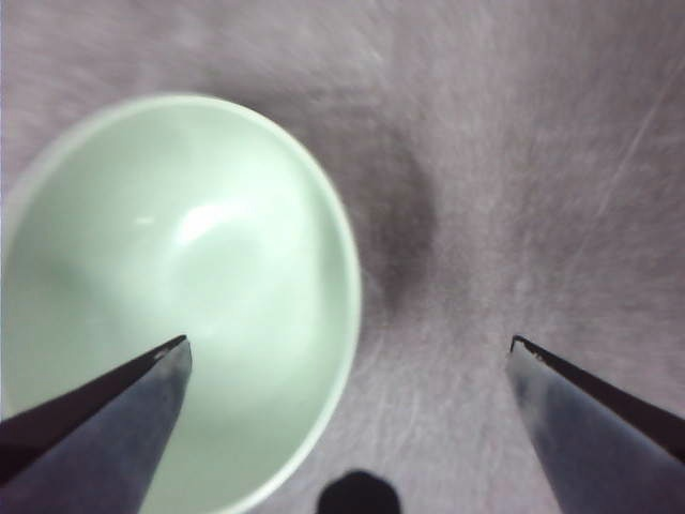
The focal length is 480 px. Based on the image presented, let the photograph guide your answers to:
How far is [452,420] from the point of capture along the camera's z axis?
0.590ft

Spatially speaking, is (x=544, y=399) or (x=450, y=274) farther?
(x=450, y=274)

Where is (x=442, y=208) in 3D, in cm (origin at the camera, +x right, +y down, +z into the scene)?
(3.6, -1.9, 18.9)

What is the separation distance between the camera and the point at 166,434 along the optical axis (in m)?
0.12

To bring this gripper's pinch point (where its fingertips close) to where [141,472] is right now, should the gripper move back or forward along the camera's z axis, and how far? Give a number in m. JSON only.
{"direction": "back", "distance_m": 0.027}

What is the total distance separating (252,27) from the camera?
0.723ft

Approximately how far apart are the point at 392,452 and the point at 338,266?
7.5 centimetres

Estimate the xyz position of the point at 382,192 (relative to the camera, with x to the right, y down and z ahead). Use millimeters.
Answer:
(13, -26, 196)

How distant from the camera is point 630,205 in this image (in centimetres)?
17.3

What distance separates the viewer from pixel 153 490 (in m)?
0.16

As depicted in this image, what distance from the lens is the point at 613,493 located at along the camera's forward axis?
91 mm

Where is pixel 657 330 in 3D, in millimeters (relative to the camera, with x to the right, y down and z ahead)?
(105, 26, 166)

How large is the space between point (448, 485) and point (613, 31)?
0.18 metres

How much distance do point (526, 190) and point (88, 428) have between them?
0.16 m

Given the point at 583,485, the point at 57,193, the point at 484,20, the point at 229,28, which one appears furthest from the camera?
the point at 229,28

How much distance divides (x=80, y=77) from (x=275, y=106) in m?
0.11

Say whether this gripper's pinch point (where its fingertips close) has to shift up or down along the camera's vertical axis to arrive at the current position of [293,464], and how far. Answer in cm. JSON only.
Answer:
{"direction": "down", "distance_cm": 3.6}

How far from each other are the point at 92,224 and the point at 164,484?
3.81 inches

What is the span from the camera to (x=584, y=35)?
183 mm

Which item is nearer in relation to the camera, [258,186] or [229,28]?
[258,186]

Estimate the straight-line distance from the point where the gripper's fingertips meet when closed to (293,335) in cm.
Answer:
5.9

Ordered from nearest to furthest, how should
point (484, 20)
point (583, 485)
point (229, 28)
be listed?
point (583, 485) < point (484, 20) < point (229, 28)

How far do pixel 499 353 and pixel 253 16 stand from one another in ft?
0.59

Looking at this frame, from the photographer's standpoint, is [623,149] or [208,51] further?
[208,51]

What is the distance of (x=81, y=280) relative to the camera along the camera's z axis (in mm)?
183

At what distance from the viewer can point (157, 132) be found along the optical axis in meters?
0.17

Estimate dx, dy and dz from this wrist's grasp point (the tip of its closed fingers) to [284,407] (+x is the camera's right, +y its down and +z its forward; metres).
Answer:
(-0.024, 0.029, 0.041)
